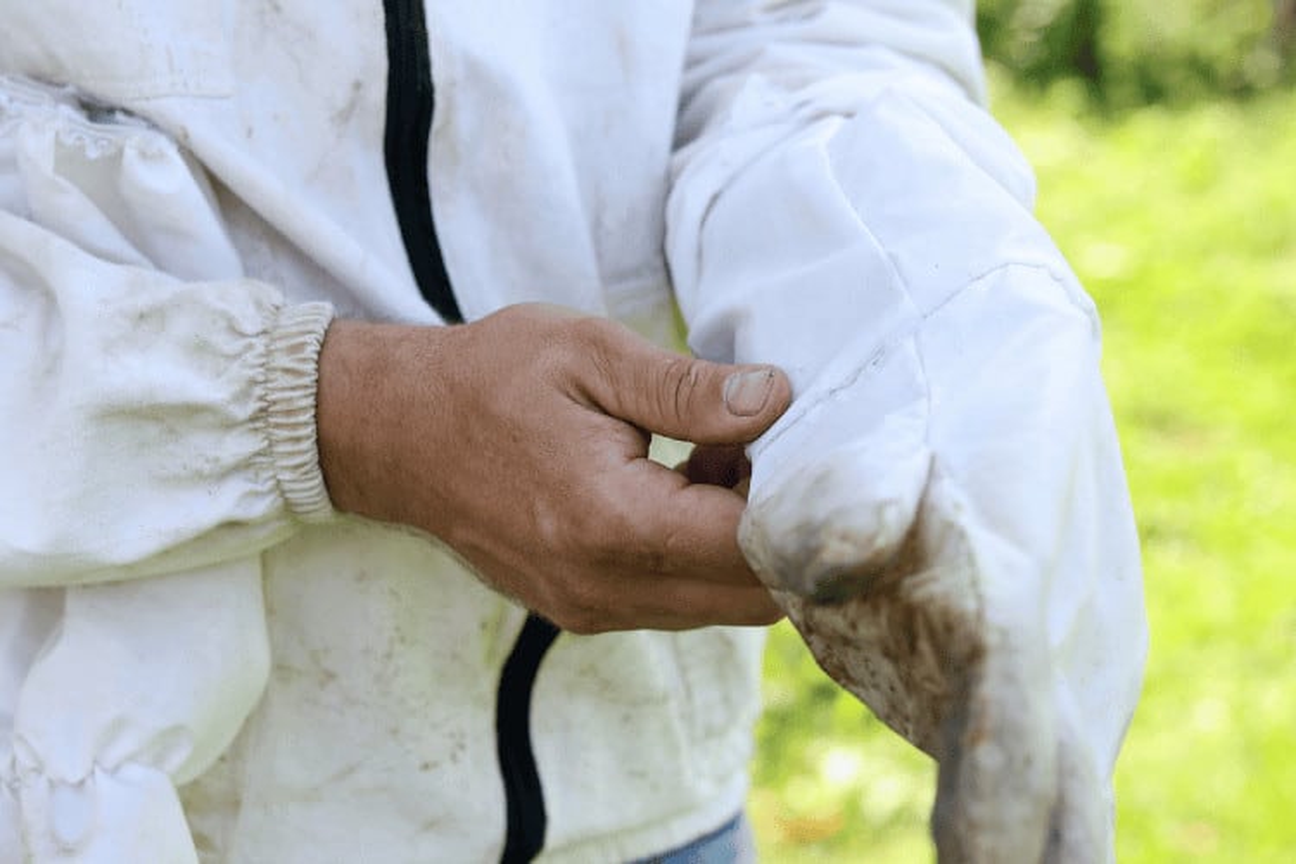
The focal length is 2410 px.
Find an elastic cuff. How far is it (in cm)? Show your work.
Location: (296, 408)
Opposite edges: (294, 306), (301, 519)
Apparent size = √((301 − 294)² + (519 − 306)²) = 213 px
Physical size ≈ 7.2 cm
Distance = focal length × physical size / apparent size = 2410 × 7.2 / 213 = 81.5 cm
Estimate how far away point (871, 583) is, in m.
0.671
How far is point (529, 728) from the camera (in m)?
0.914
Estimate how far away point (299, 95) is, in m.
0.840
